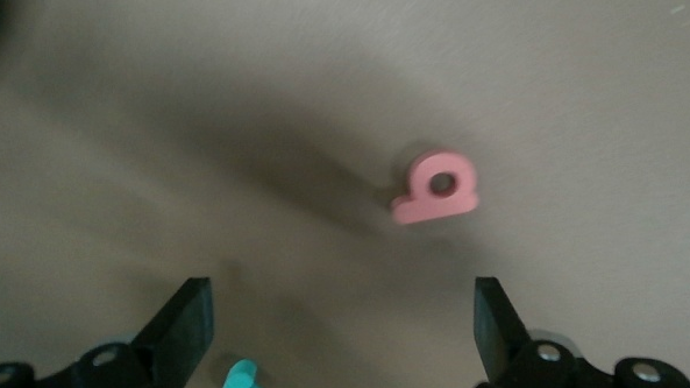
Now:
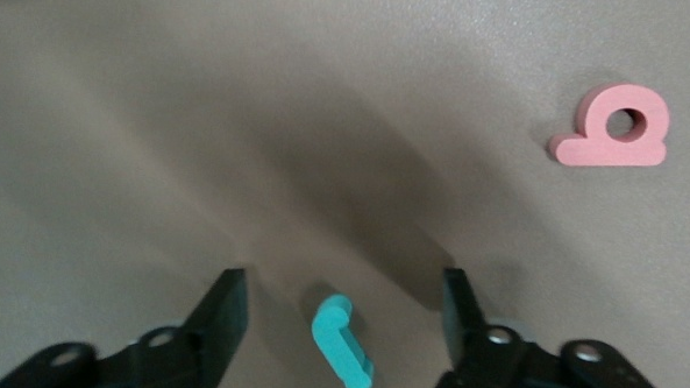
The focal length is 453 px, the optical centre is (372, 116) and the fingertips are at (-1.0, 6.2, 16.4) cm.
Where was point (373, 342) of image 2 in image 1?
out of view
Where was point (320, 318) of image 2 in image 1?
[229, 384]
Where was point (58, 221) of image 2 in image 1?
out of view
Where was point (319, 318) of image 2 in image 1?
[228, 384]
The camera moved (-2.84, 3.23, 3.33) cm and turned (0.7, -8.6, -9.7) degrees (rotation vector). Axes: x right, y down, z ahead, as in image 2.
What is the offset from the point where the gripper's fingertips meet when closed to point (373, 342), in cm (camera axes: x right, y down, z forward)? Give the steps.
Same point in image 1: out of view, so can't triangulate
Depth ≈ 15.7 cm
Right of the camera = (x − centre x) × depth / focal length = (373 − 372) × 15.7 / 453 = 0.0 cm
Down from the camera = (y − centre y) × depth / focal length = (342 − 116) × 15.7 / 453 = 7.8 cm
Offset = (right, down, depth) − fingertips = (0.0, 7.8, 15.7) − (-1.0, 6.2, 16.4) = (1.0, 1.6, -0.7) cm
Between the fingers? maybe
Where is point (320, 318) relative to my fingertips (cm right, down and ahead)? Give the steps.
Same point in image 1: (229, 384)
Lens distortion: small
With the camera's turn undone = (229, 384) rotated by (-0.7, 8.6, 9.7) degrees = (258, 359)
Parallax in x = 258 − 320 = -62 px
Pixels from centre = 258 − 372 = -114 px
Depth = (focal length × move right − pixels from centre × move ahead) / parallax = (453 × (-2.84) − (-114) × 3.33) / (-62) = (-1286.52 − (-379.62)) / (-62) = -906.9 / (-62) = 14.6 cm
Right of the camera = (x − centre x) × depth / focal length = (320 − 372) × 14.6 / 453 = -1.7 cm
Down from the camera = (y − centre y) × depth / focal length = (318 − 116) × 14.6 / 453 = 6.5 cm
Offset = (right, down, depth) − fingertips = (-1.7, 6.5, 14.6) − (-1.0, 6.2, 16.4) = (-0.7, 0.3, -1.8) cm
Between the fingers? yes
